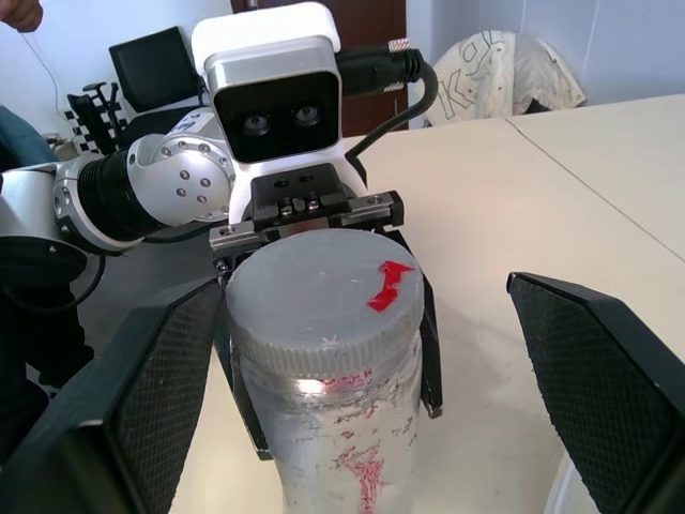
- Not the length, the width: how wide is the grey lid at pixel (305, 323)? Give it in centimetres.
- 4.4 cm.
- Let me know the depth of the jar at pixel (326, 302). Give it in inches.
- 3.6 in.
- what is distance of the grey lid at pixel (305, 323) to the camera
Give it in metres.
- 0.088 m.
